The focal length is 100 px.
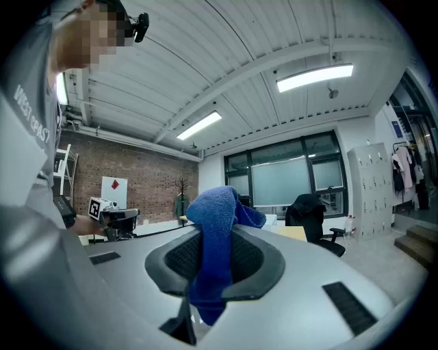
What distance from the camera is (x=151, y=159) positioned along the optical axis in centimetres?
297.2

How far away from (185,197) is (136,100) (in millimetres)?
3044

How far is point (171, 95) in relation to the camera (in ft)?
5.146

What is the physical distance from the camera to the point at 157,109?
1.843m

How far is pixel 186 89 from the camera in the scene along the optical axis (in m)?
1.470

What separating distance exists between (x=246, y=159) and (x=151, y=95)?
323.6 centimetres

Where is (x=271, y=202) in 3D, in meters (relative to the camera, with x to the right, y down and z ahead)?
(1.639, 0.872, 2.881)

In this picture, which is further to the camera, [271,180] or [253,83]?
[271,180]

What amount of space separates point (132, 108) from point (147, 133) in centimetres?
107.8

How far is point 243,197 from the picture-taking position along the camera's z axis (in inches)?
131.02

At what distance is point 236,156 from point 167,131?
2.523 meters

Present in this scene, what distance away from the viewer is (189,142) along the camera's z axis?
3469mm

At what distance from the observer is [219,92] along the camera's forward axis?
4.536 ft

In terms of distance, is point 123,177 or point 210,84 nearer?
point 210,84

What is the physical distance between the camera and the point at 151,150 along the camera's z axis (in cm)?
295.7

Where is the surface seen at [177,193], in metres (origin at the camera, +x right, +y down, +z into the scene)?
(-1.376, 0.702, 3.506)

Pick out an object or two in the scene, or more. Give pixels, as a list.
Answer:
- blue cloth (218, 232)

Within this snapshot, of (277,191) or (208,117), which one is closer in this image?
(208,117)
